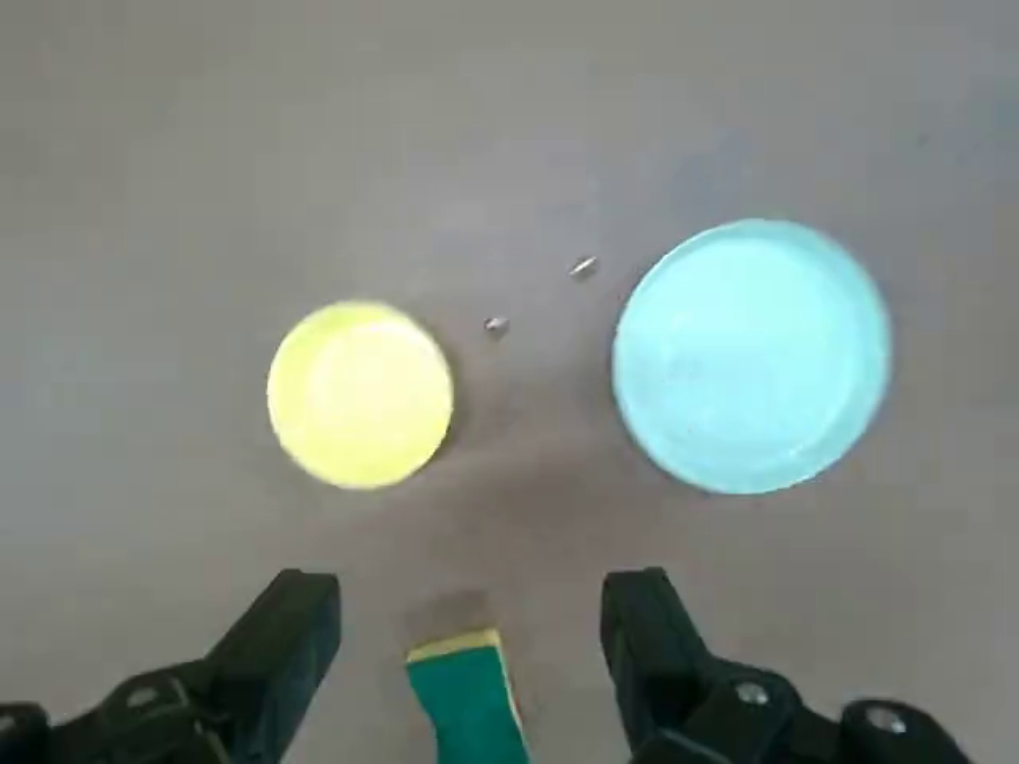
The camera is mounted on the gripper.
Question: Which half of the picture would contain the part of the pale mint IKEA plate near <752, 354>, right or left, after a flip that keeps the left and right edges where they are?
[A] right
[B] left
Answer: A

Question: Which way should a virtual pan shift the view, left or right, so that the pale mint IKEA plate near <752, 354> drifts toward the edge?
[A] left
[B] right
Answer: A

